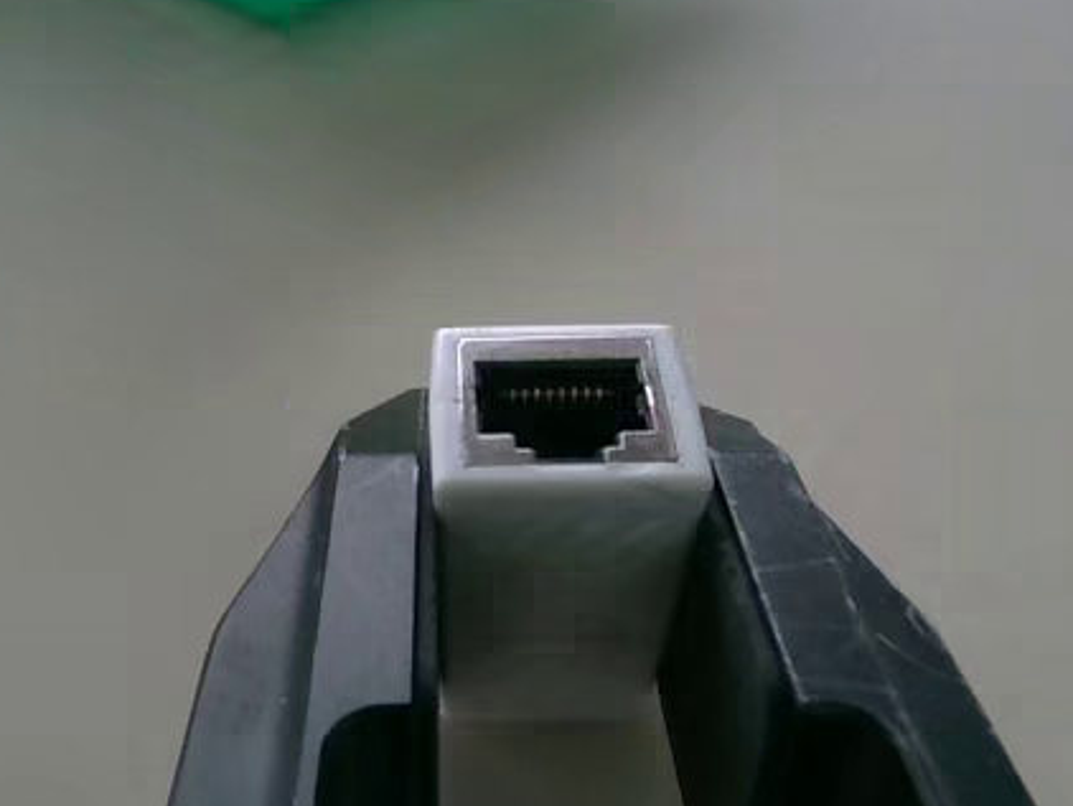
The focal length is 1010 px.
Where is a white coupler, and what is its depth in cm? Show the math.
Location: (560, 436)
Opposite edges: (570, 326), (570, 720)
Size in the image = 720 - 326 = 394 px
True size ≈ 3.5 cm
Distance from the camera = focal length × true size / size in the image = 1010 × 3.5 / 394 = 9.0 cm
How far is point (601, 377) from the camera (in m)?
0.08
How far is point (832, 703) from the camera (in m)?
0.06
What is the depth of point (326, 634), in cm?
6.3
